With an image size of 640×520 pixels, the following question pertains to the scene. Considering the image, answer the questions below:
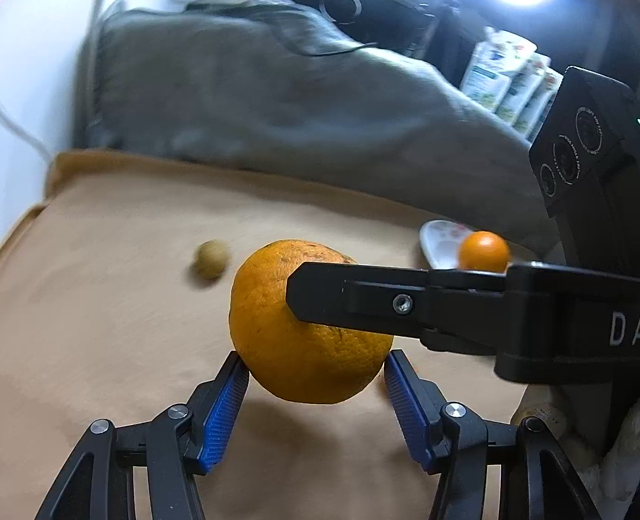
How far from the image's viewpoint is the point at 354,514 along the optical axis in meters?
0.11

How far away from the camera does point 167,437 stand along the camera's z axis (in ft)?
0.19

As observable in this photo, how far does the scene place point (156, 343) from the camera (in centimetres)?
15.3

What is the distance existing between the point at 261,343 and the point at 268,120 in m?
0.24

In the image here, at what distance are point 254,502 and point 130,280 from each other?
0.565 feet

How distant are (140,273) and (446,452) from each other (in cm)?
21.9

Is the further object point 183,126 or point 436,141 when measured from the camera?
point 436,141

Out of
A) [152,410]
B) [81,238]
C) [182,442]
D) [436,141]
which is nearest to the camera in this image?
[182,442]

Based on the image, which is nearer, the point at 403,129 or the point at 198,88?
the point at 198,88

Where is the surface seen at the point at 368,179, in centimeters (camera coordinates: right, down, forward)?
(5.7, -9.5, 32.2)

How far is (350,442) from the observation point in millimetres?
146

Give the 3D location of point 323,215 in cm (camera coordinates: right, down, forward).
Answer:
(0.4, -4.8, 31.0)

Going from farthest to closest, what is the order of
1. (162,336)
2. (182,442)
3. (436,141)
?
1. (436,141)
2. (162,336)
3. (182,442)

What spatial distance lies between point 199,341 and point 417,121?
303 millimetres

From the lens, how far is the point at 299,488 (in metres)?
0.12

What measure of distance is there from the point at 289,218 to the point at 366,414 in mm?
199

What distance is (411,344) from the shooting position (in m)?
0.22

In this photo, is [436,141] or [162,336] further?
[436,141]

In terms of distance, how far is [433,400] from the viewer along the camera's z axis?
0.251 ft

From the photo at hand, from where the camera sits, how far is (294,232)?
276 millimetres

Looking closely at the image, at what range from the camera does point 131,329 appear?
152 mm

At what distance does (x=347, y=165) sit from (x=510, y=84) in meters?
0.46

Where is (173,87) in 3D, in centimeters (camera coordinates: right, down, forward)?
(-15.5, -18.9, 23.4)
